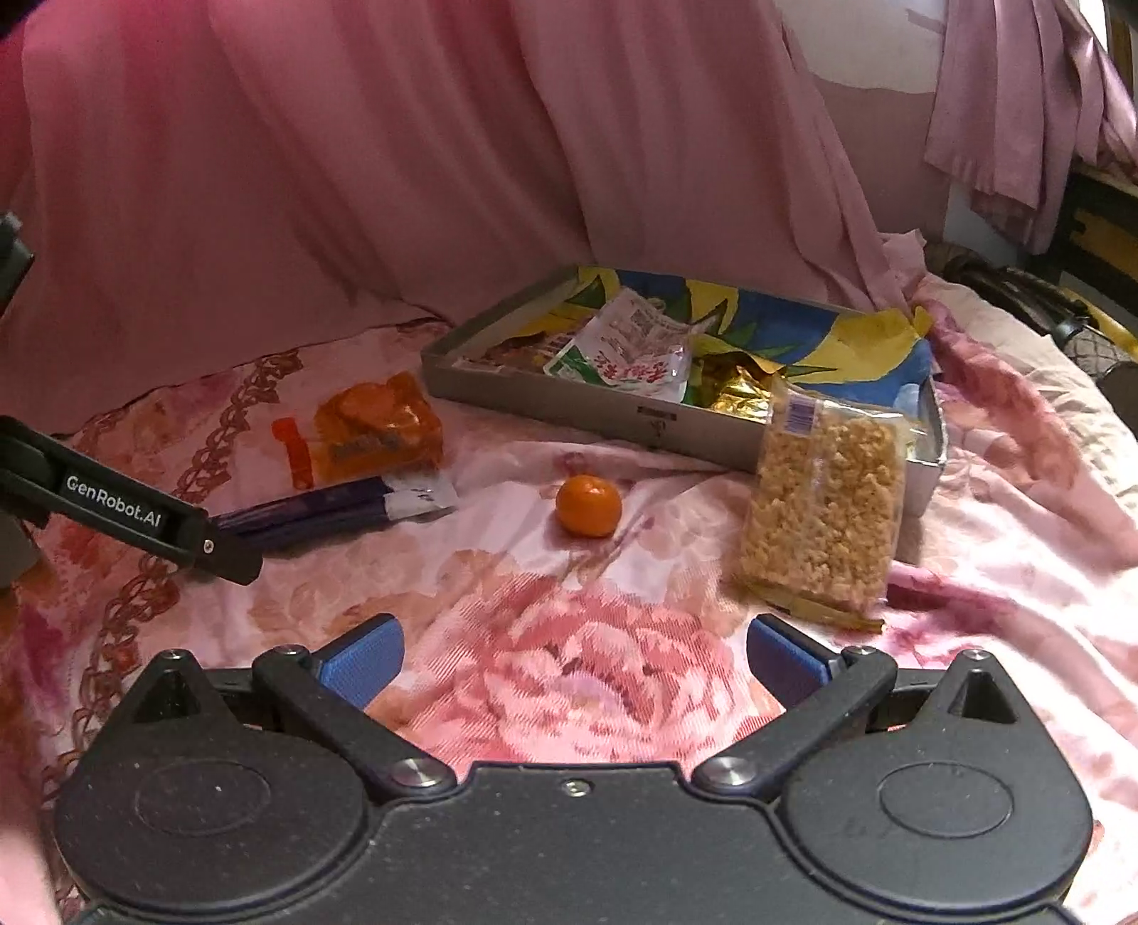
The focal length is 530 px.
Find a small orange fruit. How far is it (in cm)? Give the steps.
Location: (587, 499)
Edge pixels: (556, 500), (621, 511)
Apparent size = √((621 - 556)² + (511 - 500)²) = 66 px
True size ≈ 3.3 cm
Distance = focal length × true size / apparent size = 530 × 3.3 / 66 = 26.5 cm
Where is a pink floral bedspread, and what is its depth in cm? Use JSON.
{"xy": [551, 647], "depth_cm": 22.2}
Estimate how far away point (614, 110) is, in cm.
42.8
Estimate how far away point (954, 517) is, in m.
0.273
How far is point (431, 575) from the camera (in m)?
0.253
